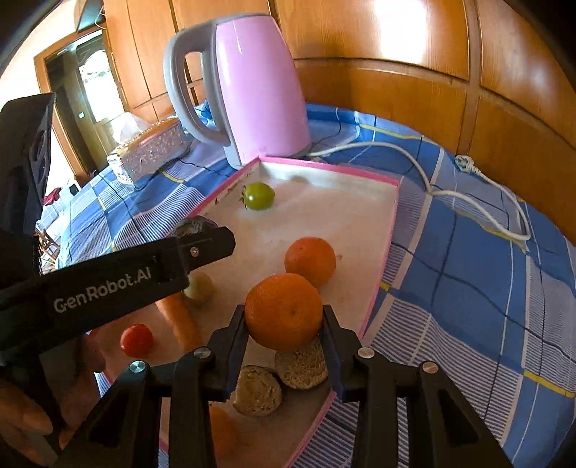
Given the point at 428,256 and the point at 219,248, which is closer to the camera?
the point at 219,248

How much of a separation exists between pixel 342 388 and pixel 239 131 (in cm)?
29.4

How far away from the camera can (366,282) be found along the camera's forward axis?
0.541ft

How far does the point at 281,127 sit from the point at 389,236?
0.204 m

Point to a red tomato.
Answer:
[136, 340]

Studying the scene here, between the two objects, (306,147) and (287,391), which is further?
(306,147)

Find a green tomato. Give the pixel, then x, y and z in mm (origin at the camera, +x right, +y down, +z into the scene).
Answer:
[259, 195], at (-25, -57, 223)

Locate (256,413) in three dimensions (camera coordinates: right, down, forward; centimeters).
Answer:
(-1.5, 8.8, 9.6)

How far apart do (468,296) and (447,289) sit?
0.082 ft

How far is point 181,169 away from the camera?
1.240ft

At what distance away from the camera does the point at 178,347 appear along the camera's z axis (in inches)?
5.77

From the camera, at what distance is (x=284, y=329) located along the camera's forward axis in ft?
0.302

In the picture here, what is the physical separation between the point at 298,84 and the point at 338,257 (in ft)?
0.793

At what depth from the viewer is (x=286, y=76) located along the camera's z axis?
0.721 feet

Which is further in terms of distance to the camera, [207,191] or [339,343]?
[207,191]

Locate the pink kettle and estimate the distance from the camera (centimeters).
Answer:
(259,90), 22.0 centimeters

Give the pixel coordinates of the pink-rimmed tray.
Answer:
(387,230)

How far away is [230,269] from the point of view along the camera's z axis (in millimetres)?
191

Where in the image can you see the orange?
(285, 311)

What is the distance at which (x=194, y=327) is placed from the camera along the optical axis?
14.6 centimetres

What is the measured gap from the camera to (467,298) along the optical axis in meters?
0.141

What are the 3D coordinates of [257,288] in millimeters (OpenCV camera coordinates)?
(-12, 18, 105)
